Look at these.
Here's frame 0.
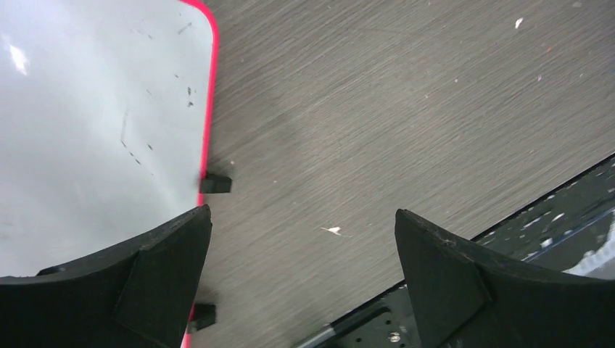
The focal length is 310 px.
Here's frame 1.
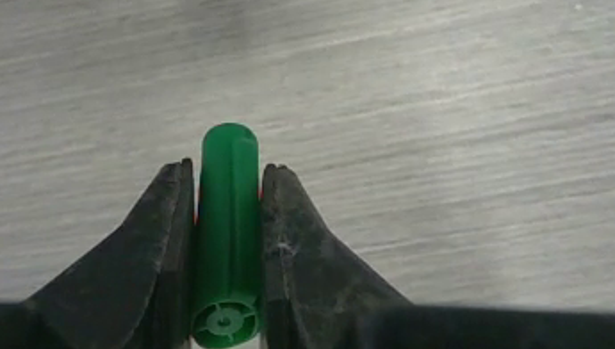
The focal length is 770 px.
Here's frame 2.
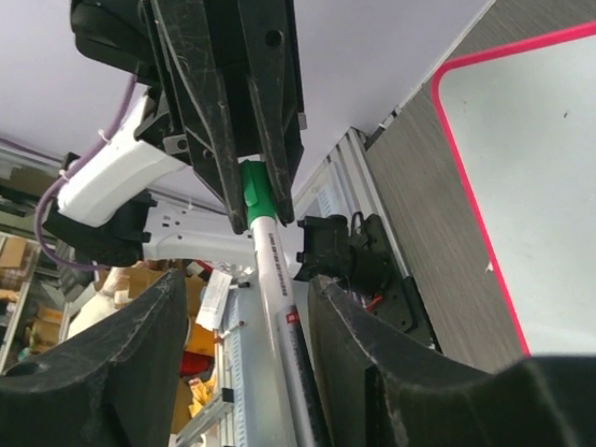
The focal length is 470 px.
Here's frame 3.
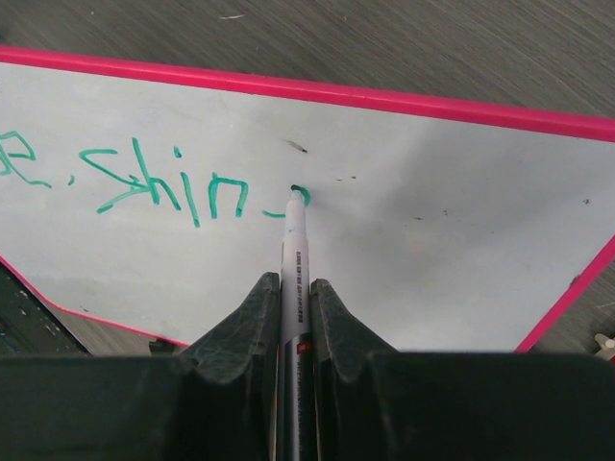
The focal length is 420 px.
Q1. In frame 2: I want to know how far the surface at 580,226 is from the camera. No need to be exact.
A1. 29 centimeters.

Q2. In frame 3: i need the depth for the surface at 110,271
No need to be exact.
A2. 32 centimeters.

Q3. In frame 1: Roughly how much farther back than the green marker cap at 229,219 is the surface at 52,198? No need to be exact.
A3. 7 centimeters.

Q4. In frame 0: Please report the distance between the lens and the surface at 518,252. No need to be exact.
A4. 37 centimeters.

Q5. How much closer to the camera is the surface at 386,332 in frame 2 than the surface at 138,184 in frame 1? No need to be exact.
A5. 10 centimeters.

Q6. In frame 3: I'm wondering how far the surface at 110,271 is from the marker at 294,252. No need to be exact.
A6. 22 centimeters.

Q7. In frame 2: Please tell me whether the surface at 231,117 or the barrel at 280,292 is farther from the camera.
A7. The surface at 231,117.

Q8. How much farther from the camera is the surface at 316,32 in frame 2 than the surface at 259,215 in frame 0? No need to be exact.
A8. 40 centimeters.

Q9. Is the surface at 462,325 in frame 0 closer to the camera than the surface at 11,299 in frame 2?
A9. Yes.

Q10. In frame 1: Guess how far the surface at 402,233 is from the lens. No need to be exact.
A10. 22 centimeters.

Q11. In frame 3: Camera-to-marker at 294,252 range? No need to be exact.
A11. 15 centimeters.

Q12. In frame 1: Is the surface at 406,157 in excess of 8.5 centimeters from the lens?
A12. Yes.

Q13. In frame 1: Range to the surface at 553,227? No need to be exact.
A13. 23 centimeters.

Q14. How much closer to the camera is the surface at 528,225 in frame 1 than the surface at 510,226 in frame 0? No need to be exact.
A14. 14 centimeters.

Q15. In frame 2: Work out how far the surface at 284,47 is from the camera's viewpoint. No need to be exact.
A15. 20 centimeters.

